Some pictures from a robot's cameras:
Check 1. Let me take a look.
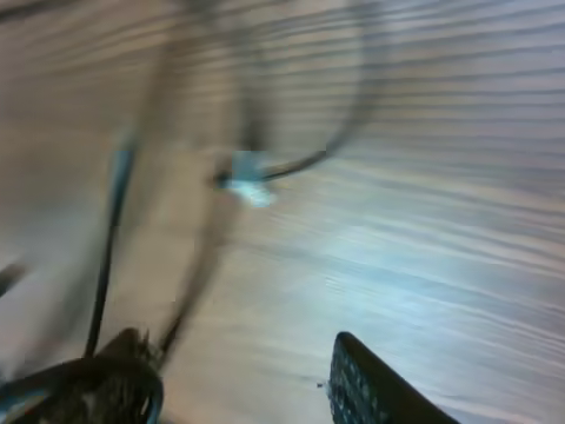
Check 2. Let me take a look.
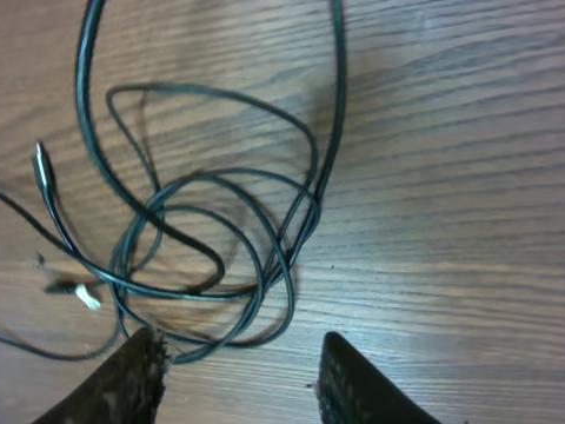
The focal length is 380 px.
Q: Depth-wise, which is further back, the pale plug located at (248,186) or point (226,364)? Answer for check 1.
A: It would be point (226,364).
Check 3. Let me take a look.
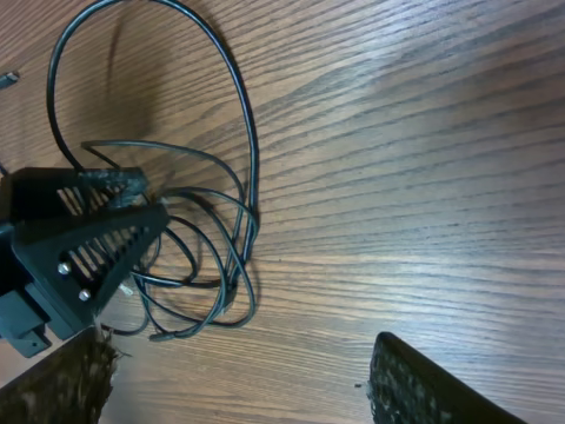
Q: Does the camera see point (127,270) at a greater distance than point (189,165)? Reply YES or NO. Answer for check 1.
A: YES
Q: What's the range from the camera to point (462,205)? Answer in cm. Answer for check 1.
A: Around 23.3 centimeters.
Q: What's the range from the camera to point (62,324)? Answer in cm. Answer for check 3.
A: Around 19.2 centimeters.
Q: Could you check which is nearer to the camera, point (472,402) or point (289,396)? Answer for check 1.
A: Point (472,402) is in front.
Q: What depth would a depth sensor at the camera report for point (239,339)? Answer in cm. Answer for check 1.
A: Roughly 34.9 centimeters.
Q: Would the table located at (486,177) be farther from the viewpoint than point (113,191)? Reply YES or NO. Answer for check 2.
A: NO
